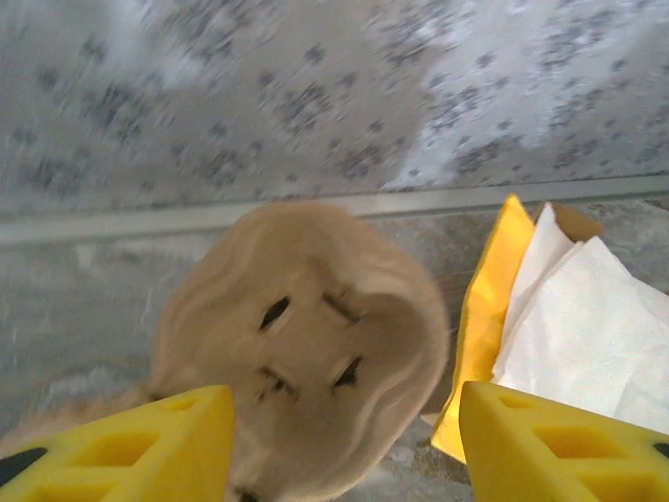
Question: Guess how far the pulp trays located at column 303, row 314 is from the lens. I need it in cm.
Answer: 18.9

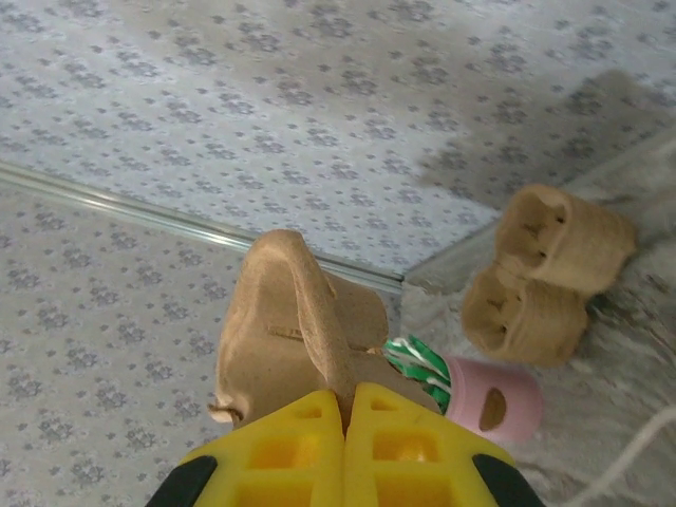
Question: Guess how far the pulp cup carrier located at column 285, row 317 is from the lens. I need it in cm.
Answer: 13.6

